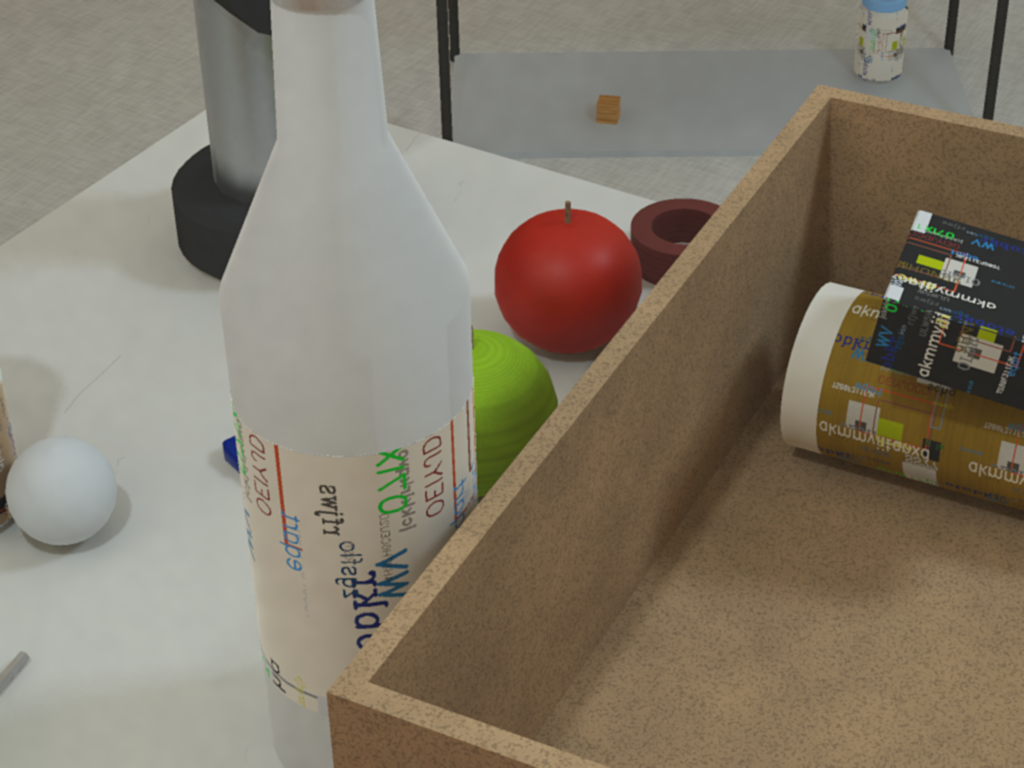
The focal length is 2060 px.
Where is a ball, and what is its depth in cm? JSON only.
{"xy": [61, 490], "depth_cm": 79.0}
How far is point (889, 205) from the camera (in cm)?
87.1
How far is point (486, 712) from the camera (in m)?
0.673
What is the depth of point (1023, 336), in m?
0.737
